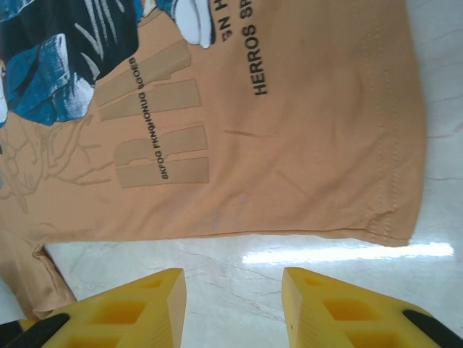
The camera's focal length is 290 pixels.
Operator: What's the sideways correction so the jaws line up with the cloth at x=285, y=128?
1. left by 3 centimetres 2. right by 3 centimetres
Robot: 2.
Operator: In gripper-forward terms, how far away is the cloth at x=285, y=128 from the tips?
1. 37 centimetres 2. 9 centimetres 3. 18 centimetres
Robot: 2.
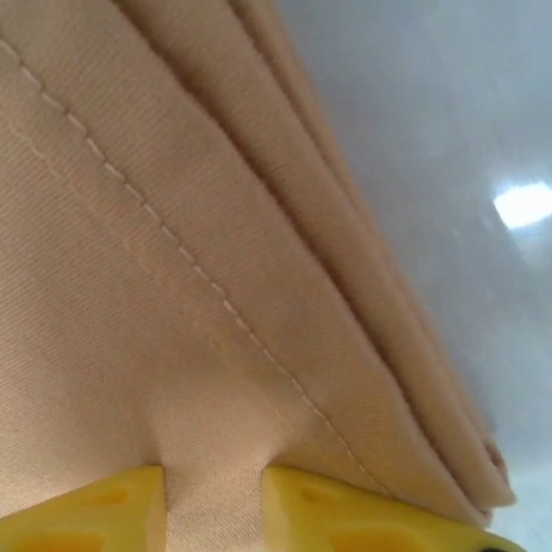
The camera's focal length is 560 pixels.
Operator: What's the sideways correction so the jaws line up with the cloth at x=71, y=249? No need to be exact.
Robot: Left by 2 centimetres
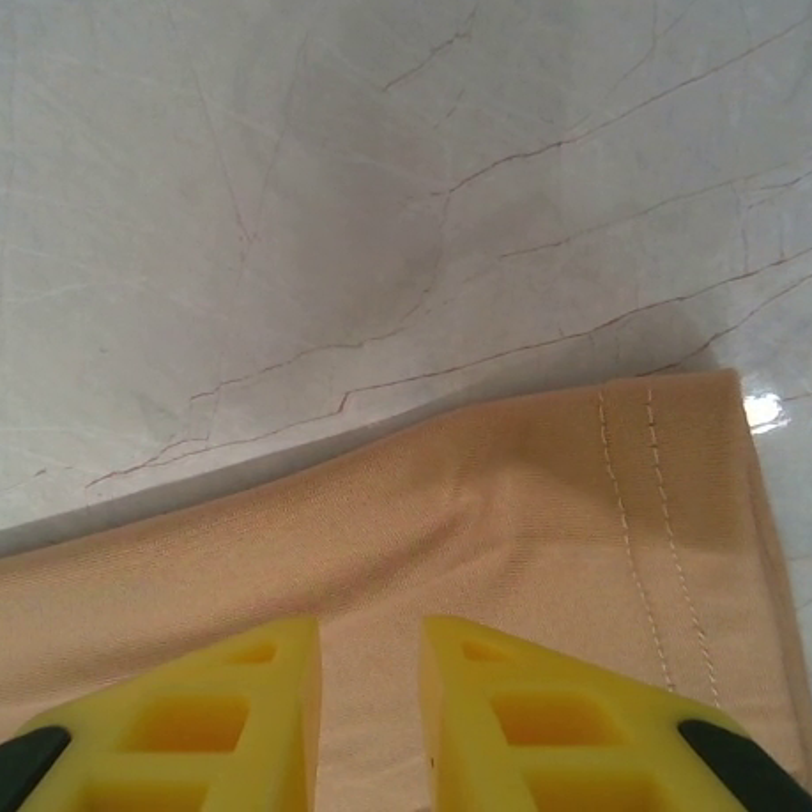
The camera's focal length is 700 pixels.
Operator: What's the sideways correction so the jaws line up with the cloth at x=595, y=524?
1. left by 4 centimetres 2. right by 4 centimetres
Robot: 2.
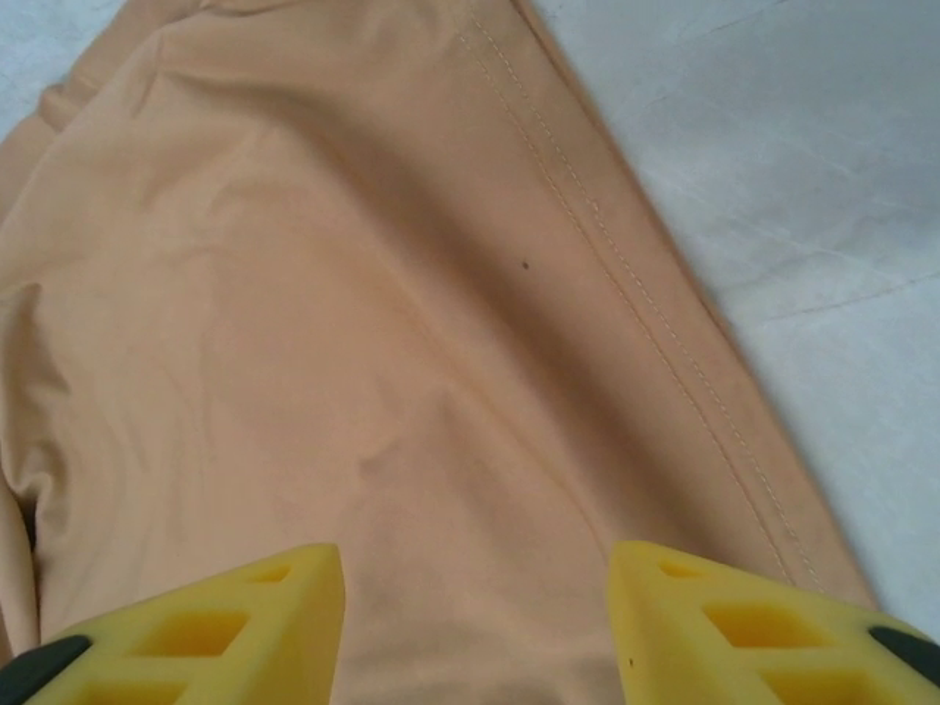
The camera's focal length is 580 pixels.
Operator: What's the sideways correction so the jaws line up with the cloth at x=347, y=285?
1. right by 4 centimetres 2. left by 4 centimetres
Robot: 2.
